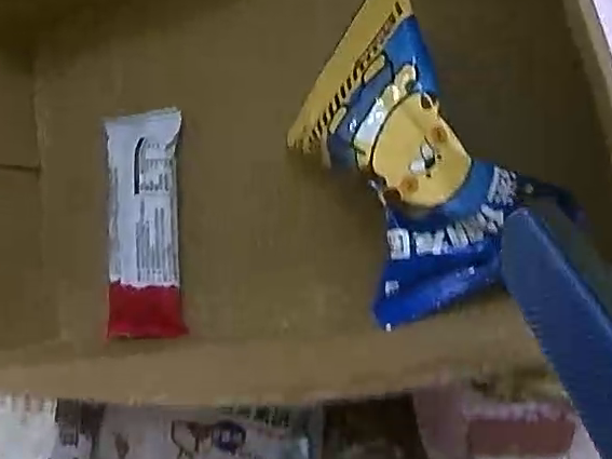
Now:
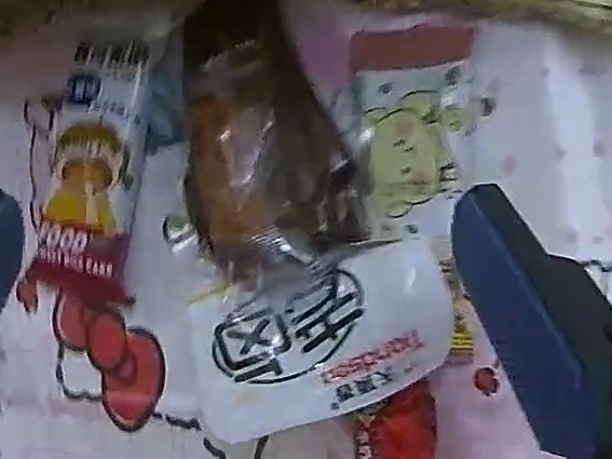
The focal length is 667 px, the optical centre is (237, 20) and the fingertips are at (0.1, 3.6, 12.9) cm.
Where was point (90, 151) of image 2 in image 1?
out of view
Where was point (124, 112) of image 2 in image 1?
out of view
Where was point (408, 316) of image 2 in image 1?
out of view
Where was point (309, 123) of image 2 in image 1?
out of view
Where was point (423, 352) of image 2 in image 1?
out of view
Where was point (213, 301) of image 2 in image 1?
out of view
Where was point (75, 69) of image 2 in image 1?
[222, 417]
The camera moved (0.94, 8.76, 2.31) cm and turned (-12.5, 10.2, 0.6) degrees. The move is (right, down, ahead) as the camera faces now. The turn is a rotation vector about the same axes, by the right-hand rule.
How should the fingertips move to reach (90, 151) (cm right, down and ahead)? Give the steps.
Match in image 1: out of view, so can't triangulate
Depth ≈ 21.9 cm
Right of the camera ≈ -5.0 cm
Down from the camera ≈ 4.5 cm
Offset = (right, down, depth) - fingertips = (-5.0, 4.5, 21.9) - (0.1, 3.6, 12.9) = (-5.1, 0.9, 9.0) cm
Would closing now pinch that exact spot? no
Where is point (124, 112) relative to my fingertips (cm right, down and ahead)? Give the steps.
Match in image 1: out of view, so can't triangulate
Depth ≈ 21.9 cm
Right of the camera = (x - centre x) · depth / focal length = (124 - 237) · 21.9 / 667 = -3.7 cm
Down from the camera = (y - centre y) · depth / focal length = (112 - 20) · 21.9 / 667 = 3.0 cm
Offset = (right, down, depth) - fingertips = (-3.7, 3.0, 21.9) - (0.1, 3.6, 12.9) = (-3.8, -0.6, 9.0) cm
Would closing now pinch that exact spot? no
